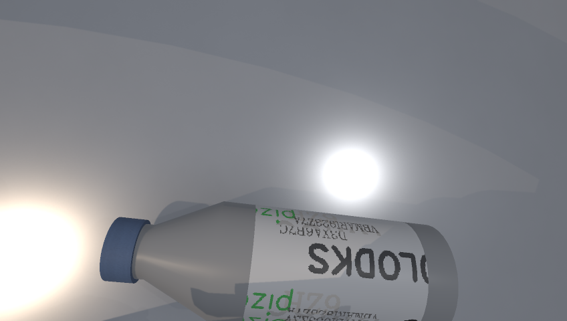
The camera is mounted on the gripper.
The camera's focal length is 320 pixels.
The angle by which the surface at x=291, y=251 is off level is 23 degrees.
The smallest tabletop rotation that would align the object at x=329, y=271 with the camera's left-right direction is 7 degrees.
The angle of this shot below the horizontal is 81 degrees.
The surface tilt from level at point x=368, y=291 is 6 degrees.
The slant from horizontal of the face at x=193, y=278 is 27 degrees.
